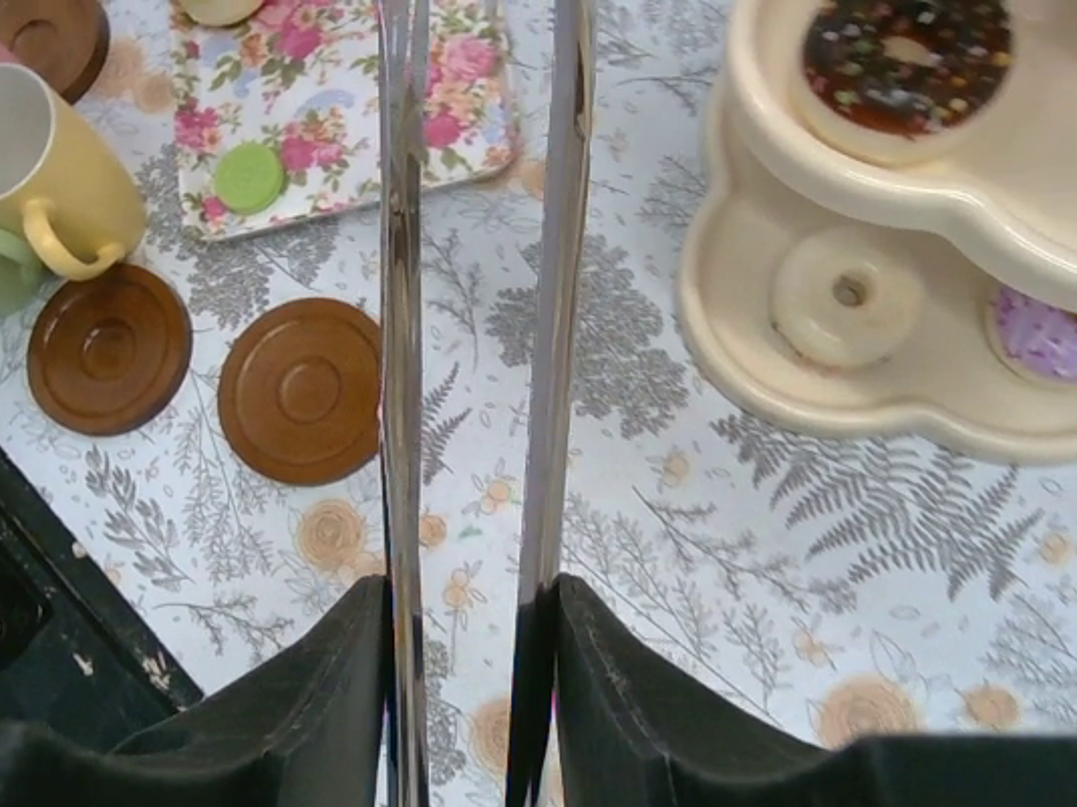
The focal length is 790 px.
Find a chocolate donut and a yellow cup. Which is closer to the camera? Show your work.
Chocolate donut: pixel (906, 69), depth ≈ 25.8 cm
Yellow cup: pixel (11, 155), depth ≈ 42.9 cm
Compare the depths: 25.8 < 42.9
Answer: chocolate donut
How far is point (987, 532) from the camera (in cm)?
37.7
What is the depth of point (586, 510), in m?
0.418
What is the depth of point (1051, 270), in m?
0.250
